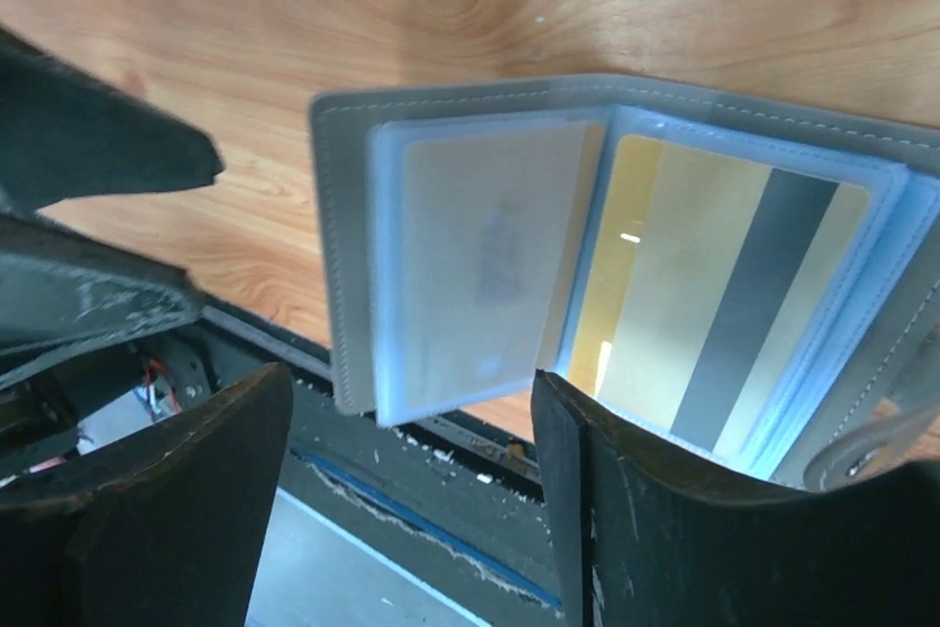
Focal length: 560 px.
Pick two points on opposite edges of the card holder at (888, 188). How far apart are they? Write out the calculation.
Actual size ≈ 13.7 cm
Opposite edges: (321, 221), (926, 312)
Apparent size = √((926 - 321)² + (312 - 221)²) = 612 px
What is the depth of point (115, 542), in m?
0.068
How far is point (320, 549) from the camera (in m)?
0.415
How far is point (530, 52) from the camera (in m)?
0.152
